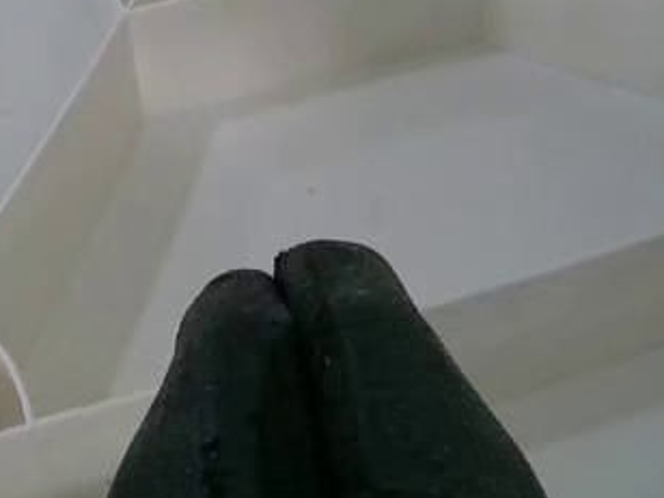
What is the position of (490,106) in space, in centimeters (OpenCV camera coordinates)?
(3.9, -3.6, 22.3)

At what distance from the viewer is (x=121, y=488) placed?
66mm

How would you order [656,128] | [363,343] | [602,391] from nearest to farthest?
[363,343]
[602,391]
[656,128]

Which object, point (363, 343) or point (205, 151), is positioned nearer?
point (363, 343)

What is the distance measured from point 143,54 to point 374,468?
0.160 metres

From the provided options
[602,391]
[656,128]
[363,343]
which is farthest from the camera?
[656,128]

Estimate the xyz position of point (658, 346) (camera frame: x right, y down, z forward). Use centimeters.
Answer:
(5.5, 1.6, 15.8)

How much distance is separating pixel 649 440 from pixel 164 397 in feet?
0.318

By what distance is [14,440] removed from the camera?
11.2 cm

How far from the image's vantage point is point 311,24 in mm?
219

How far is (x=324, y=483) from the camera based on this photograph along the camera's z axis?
66 millimetres

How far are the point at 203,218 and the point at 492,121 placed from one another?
3.02 inches

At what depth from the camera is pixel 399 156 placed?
0.209 metres

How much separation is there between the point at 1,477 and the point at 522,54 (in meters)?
0.177

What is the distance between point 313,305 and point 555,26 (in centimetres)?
17.3

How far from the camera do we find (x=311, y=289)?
0.083 m

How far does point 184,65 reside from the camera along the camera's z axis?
210 millimetres

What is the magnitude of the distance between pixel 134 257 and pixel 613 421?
95mm

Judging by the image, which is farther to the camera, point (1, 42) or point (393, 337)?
point (1, 42)

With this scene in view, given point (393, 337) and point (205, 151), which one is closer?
point (393, 337)

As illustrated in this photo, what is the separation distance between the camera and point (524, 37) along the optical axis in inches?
9.30

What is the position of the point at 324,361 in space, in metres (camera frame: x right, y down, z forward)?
(-0.001, 0.009, 0.074)

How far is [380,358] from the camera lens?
0.072 m
